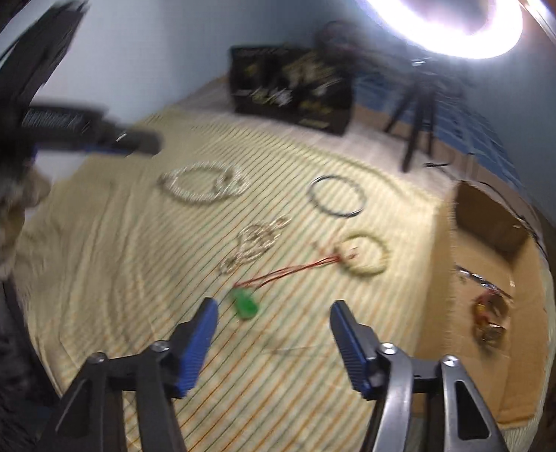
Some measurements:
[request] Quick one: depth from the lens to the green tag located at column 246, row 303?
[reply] 19.0 centimetres
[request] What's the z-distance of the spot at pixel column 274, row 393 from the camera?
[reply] 14.4 centimetres
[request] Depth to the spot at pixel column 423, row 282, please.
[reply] 20.2 centimetres
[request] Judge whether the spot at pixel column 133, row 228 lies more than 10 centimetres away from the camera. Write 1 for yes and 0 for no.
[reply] 1
